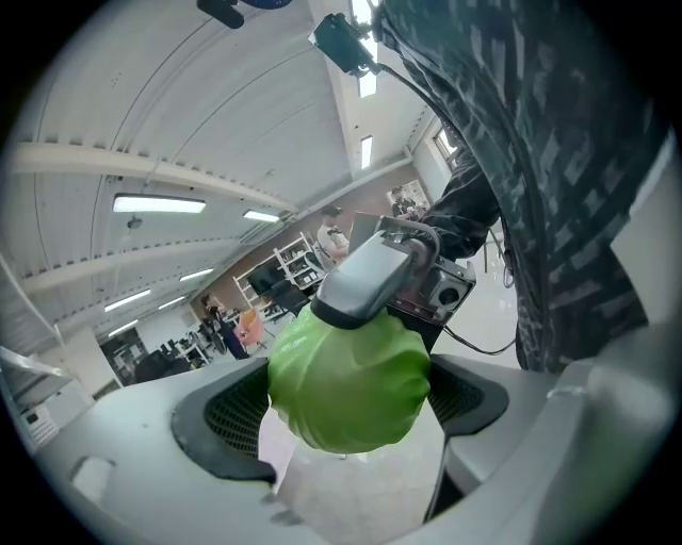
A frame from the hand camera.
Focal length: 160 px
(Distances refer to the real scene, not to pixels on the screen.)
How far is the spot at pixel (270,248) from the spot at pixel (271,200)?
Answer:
approx. 2.02 m
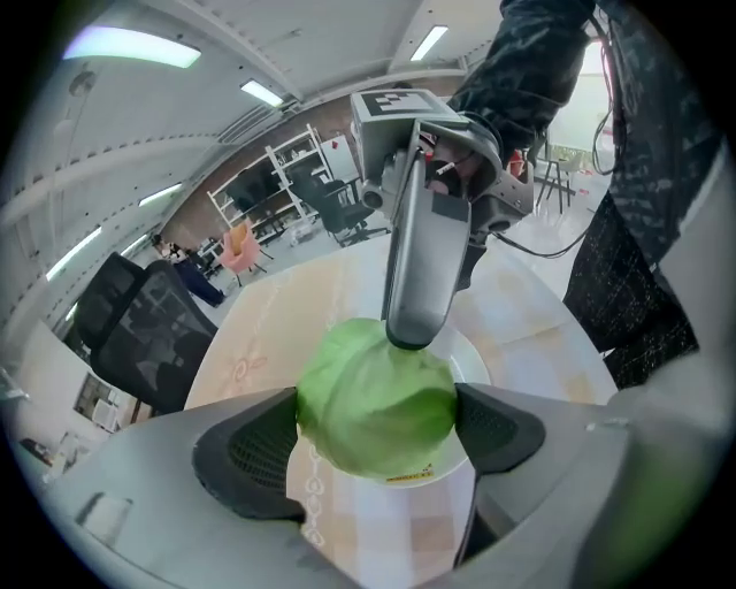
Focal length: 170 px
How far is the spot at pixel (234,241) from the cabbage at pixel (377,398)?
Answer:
approx. 3.54 m
